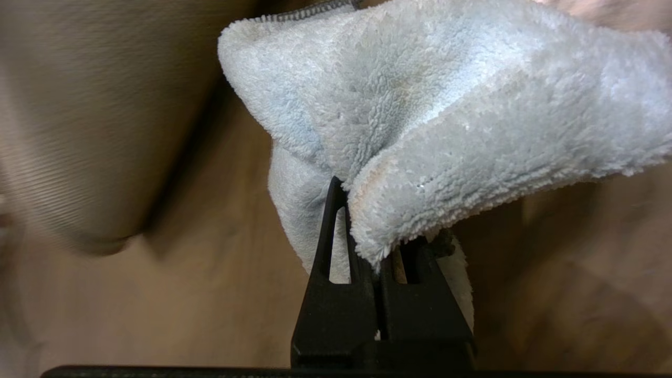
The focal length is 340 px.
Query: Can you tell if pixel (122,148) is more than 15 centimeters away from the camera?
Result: yep
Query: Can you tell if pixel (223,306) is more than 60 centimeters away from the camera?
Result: nope
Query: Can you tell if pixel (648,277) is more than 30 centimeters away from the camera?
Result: nope
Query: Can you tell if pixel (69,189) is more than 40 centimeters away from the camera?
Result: nope
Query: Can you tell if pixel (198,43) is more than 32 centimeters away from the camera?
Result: nope
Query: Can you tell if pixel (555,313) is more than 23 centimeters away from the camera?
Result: nope
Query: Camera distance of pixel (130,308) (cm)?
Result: 45
